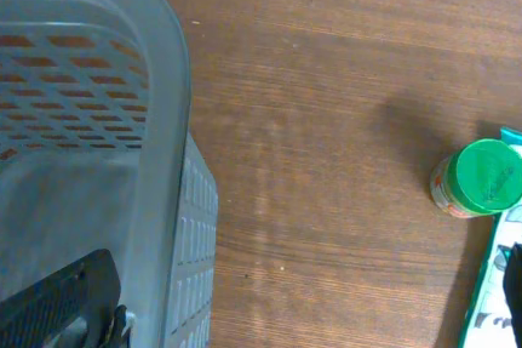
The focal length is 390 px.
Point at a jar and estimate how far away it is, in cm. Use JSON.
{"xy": [477, 177], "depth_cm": 35.5}
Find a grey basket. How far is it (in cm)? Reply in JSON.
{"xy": [68, 174], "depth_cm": 41.4}
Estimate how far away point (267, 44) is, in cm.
48.4
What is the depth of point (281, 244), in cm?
41.6
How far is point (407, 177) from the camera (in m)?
0.44
